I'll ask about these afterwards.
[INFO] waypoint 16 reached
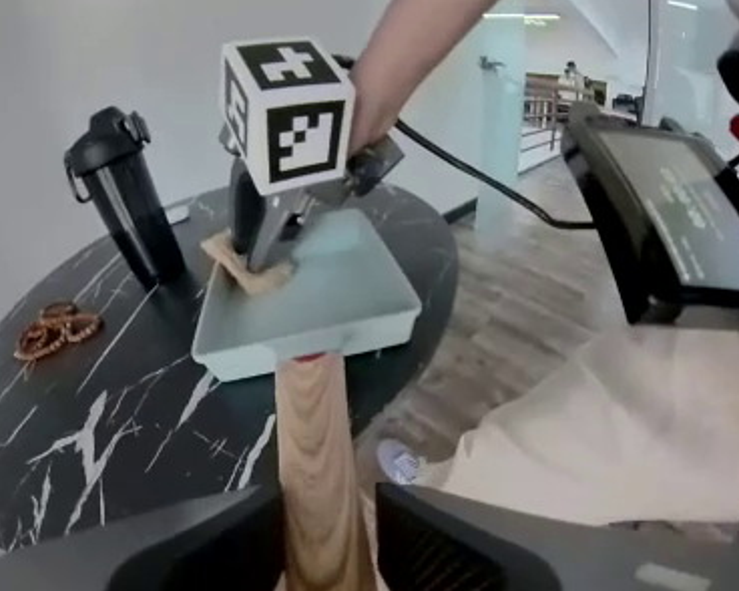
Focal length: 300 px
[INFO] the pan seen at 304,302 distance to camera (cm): 28.1
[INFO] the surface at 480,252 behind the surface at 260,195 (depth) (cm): 133.7
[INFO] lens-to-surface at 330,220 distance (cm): 33.7
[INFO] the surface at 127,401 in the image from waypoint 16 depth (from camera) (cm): 19.4
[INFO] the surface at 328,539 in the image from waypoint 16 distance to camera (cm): 8.0
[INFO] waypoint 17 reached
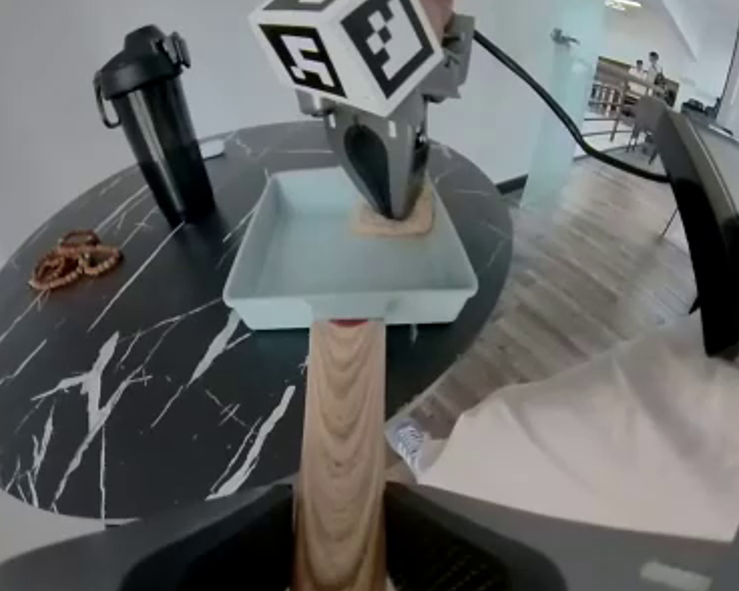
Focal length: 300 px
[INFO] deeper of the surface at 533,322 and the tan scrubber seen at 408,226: surface at 533,322
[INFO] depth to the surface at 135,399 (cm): 16.2
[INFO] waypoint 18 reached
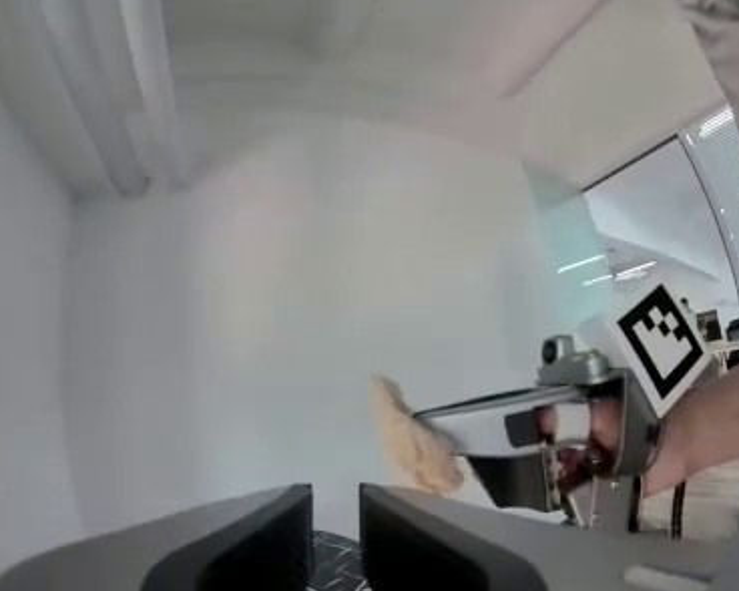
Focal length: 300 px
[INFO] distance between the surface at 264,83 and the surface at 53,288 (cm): 141.2
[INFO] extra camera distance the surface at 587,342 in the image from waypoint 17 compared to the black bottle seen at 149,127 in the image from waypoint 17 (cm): 76.9
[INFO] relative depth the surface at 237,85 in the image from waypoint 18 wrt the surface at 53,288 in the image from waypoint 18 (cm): 60.5
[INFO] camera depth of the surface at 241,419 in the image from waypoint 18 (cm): 93.6
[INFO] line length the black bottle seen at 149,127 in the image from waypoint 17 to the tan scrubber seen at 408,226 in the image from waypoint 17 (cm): 28.2
